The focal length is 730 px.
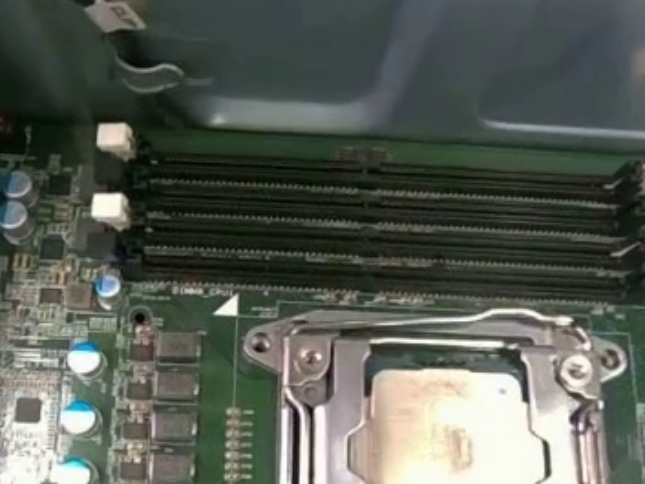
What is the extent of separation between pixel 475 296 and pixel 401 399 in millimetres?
38

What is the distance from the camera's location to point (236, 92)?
0.204 m

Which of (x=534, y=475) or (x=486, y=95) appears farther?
(x=486, y=95)

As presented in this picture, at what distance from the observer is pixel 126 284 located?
189 millimetres

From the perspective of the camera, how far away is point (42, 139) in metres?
0.201

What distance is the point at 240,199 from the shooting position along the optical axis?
20.0 cm

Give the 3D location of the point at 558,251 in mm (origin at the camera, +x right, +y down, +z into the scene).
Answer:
(64, 3, 209)

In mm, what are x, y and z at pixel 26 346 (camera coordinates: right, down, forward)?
(-76, 27, 179)

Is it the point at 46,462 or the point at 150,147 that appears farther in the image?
the point at 150,147

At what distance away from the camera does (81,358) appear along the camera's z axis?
17.1cm

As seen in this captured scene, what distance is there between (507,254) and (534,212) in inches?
0.61

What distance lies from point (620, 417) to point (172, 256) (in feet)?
0.413

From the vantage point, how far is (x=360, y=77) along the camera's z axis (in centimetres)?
19.8

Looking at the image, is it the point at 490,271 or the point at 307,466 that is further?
the point at 490,271

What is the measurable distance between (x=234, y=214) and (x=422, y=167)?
0.179ft

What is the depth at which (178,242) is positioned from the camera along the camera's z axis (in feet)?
0.631

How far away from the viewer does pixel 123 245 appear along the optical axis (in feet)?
0.584
